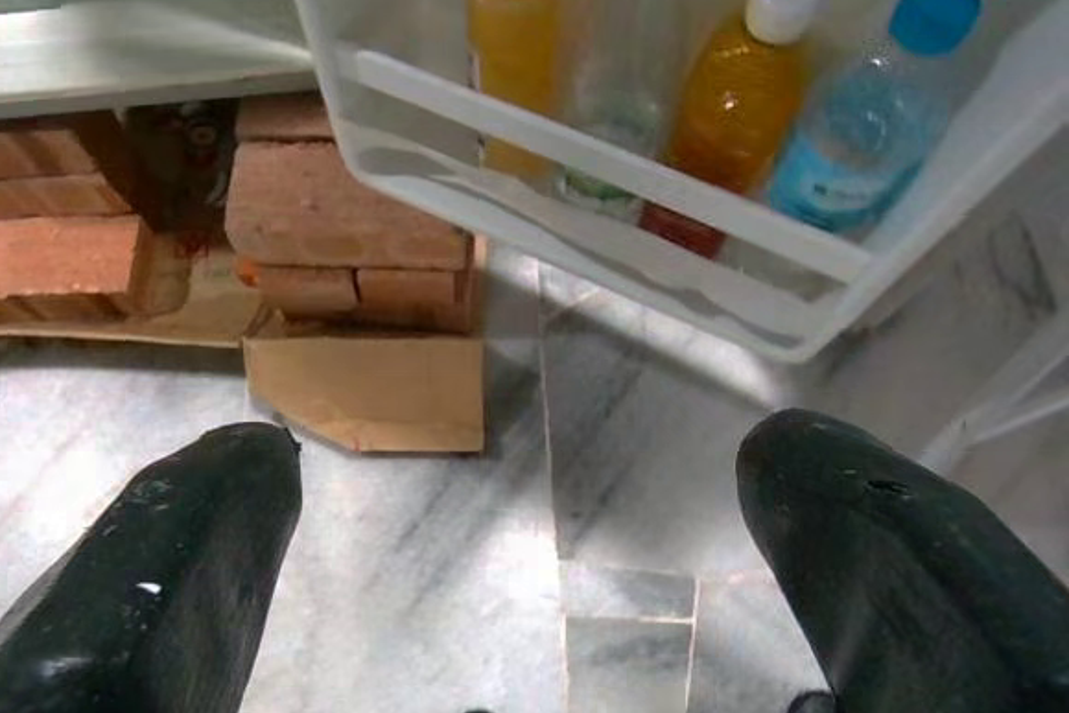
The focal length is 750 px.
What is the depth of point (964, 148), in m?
0.31
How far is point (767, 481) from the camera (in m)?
0.09
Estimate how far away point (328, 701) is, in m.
0.69
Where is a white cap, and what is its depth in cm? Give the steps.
Pixel: (780, 11)
Edges: (747, 11), (815, 11)
Size in the image = 815 - 747 = 68 px
Real size ≈ 2.9 cm
Depth = focal length × real size / size in the image = 750 × 2.9 / 68 = 32.0 cm
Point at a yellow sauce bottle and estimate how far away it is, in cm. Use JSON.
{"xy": [513, 15], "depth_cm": 39.3}
